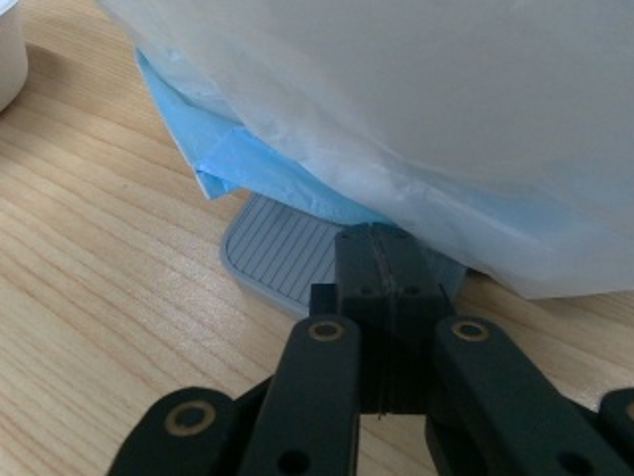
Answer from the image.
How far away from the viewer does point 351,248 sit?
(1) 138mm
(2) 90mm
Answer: 2
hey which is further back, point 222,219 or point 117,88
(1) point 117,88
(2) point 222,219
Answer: 1
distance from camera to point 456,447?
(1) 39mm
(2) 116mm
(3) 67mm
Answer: 3
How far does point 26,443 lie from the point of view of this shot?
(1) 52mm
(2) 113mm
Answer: 2
